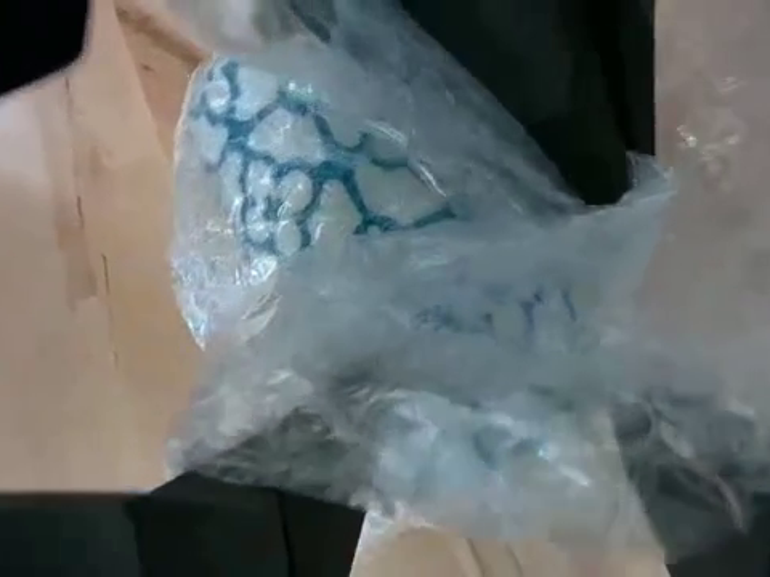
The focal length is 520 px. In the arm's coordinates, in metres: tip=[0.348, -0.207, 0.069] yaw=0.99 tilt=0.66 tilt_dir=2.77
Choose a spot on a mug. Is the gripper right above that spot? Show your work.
Mug: at (294, 161)
Spot straight below the gripper: (514, 409)
Error right in the picture ≈ -0.029 m
Error up in the picture ≈ 0.031 m
Picture right, in the arm's axes = (cos(yaw), sin(yaw)) = (cos(0.99), sin(0.99)) = (0.549, 0.836)
Picture up, in the arm's axes = (-sin(yaw), cos(yaw)) = (-0.836, 0.549)
Move = error right * picture right + error up * picture up = -0.029 * (0.549, 0.836) + 0.031 * (-0.836, 0.549) = (-0.042, -0.007) m
Target = tip + move = (0.348, -0.207) + (-0.042, -0.007) = (0.306, -0.214) m
Length of the move = sqrt((-0.042)^2 + (-0.007)^2) = 0.043 m
Lined up (within 0.02 m)? 0.043 >= 0.02, so no
